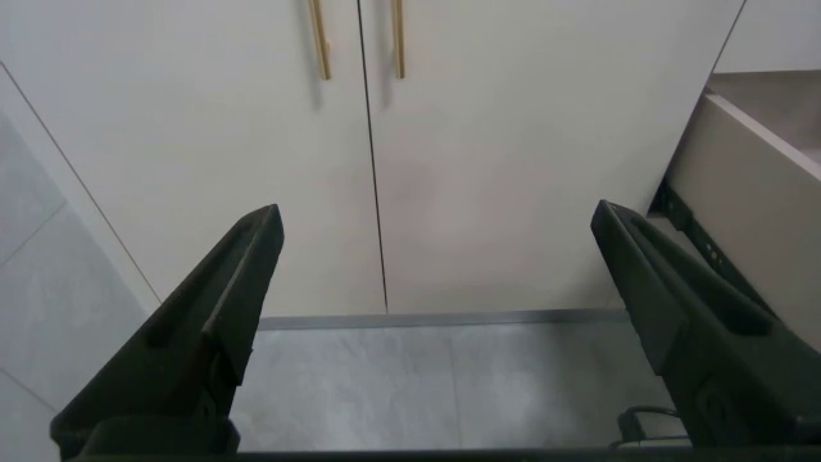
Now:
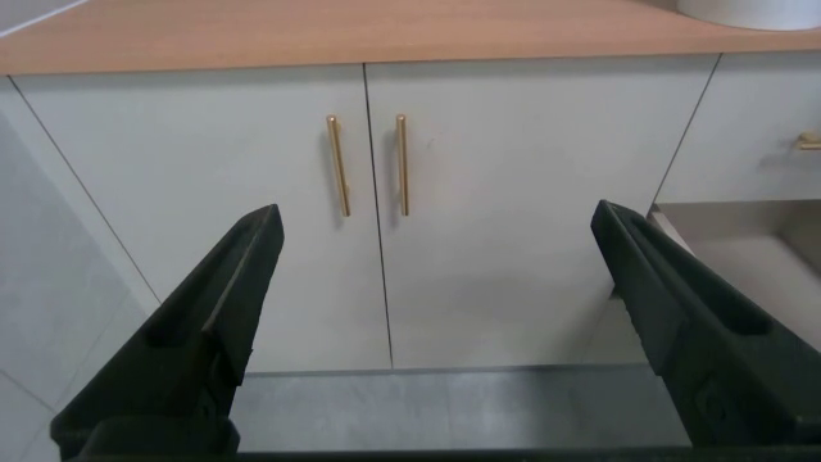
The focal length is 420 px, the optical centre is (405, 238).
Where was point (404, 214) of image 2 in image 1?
[399, 78]
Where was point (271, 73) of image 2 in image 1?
out of view
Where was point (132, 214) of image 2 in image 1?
[59, 87]
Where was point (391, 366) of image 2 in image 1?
[386, 311]
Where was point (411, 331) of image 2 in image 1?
[408, 262]
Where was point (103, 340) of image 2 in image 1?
[28, 253]
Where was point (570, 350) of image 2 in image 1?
[593, 290]
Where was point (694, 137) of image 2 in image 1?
out of view
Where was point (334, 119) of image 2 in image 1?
out of view
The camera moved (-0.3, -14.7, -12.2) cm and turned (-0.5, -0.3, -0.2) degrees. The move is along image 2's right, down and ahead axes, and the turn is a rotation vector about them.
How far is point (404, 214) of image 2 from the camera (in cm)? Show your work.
In image 1: (399, 78)
Lens distortion: small
With the camera's turn undone = (399, 78) rotated by (0.5, 0.3, 0.2) degrees = (402, 74)
Disparity in y = 74 - 214 = -140 px
Pixels from centre = 74 - 238 = -164 px
Depth = (focal length · move down - pixels from centre · move ahead) / disparity = (420 · (-14.7) - (-164) · (-12.2)) / (-140) = (-6174 - 2000.8) / (-140) = -8174.8 / (-140) = 58.4 cm
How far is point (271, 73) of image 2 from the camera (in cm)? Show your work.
In image 1: out of view, so can't triangulate
Depth ≈ 46.0 cm
